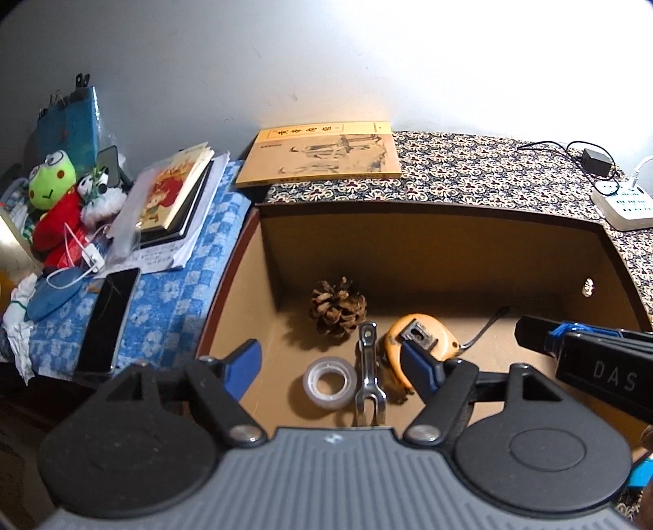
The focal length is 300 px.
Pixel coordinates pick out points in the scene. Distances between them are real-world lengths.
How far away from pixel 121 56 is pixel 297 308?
59.3 cm

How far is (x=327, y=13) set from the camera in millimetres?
355

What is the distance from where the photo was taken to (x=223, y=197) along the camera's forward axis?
0.43 m

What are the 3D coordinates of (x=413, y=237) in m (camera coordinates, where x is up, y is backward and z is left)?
(0.026, -0.233, -0.060)

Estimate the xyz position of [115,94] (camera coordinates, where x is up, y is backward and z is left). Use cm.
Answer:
(36.0, -41.6, 45.1)

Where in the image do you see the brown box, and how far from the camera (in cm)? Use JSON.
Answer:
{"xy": [429, 244], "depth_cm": 23.6}

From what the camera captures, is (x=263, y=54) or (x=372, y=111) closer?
(x=263, y=54)

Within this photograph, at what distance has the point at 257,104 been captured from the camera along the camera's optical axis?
0.48 m

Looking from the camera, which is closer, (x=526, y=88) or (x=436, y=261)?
(x=436, y=261)

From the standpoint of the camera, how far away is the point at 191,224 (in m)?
0.40

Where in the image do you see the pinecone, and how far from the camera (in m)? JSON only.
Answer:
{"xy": [338, 306], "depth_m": 0.247}

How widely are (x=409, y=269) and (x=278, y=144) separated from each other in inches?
13.61

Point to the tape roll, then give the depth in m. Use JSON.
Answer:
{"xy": [329, 382], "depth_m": 0.236}

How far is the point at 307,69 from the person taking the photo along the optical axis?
43.4 centimetres

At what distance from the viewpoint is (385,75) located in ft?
1.43

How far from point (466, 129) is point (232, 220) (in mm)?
448

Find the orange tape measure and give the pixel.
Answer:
(420,334)

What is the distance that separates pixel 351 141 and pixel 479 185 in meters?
0.21

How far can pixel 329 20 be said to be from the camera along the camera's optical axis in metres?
0.36

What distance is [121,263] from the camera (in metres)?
0.36

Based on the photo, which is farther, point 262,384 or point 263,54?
point 263,54
